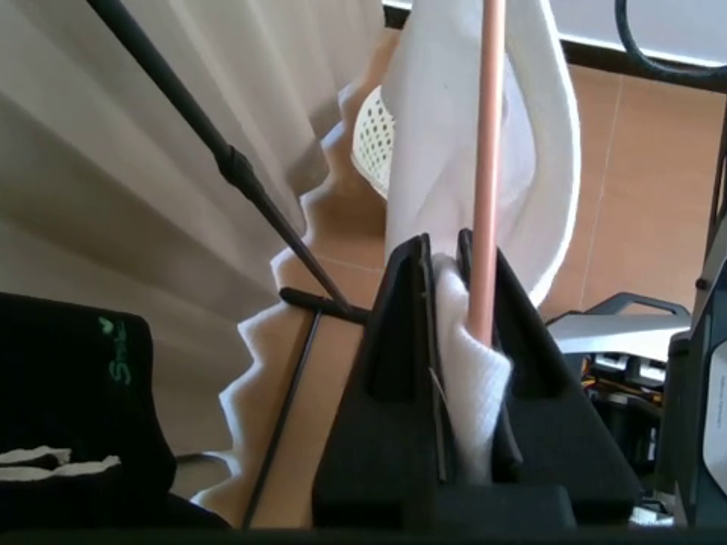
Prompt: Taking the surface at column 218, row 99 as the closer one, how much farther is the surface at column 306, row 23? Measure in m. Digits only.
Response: 0.25

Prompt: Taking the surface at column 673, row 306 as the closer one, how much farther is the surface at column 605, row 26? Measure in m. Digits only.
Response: 0.30

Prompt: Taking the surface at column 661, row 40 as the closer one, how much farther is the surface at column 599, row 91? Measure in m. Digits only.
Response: 0.19

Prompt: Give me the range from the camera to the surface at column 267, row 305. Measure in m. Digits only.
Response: 1.35

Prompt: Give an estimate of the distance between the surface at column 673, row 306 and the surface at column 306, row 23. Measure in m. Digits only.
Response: 1.02

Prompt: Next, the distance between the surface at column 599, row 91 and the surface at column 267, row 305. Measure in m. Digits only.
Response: 1.18

